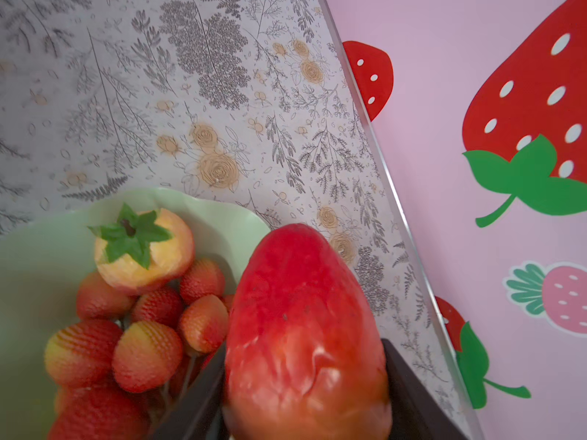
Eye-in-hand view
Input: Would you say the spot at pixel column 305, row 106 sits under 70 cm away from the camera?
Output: yes
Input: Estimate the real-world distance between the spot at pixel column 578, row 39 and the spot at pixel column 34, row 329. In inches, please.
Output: roughly 18.8 in
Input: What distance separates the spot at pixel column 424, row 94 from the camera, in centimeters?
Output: roughly 33.1 cm
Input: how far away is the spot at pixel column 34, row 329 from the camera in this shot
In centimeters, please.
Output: roughly 17.4 cm
